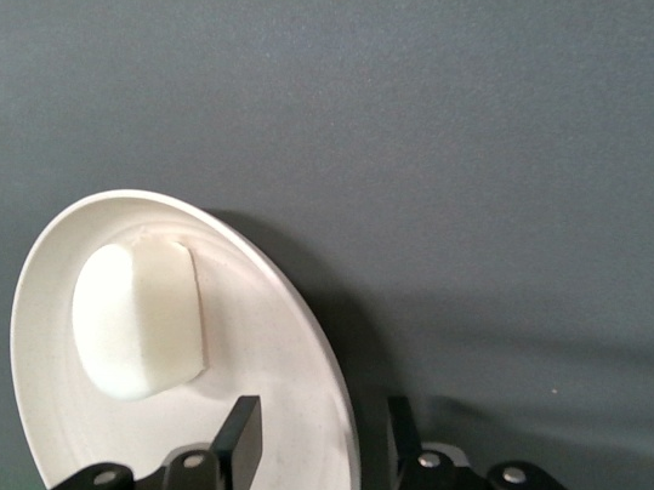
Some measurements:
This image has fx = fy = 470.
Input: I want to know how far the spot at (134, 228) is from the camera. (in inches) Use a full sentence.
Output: Measured from the camera, the spot at (134, 228) is 8.2 in away.
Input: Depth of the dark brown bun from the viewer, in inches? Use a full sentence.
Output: I can't tell, because I don't see any dark brown bun.
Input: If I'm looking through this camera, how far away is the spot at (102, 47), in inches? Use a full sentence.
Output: The camera is separated from the spot at (102, 47) by 8.6 in.
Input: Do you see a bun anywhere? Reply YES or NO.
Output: YES
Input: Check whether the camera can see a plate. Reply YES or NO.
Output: YES
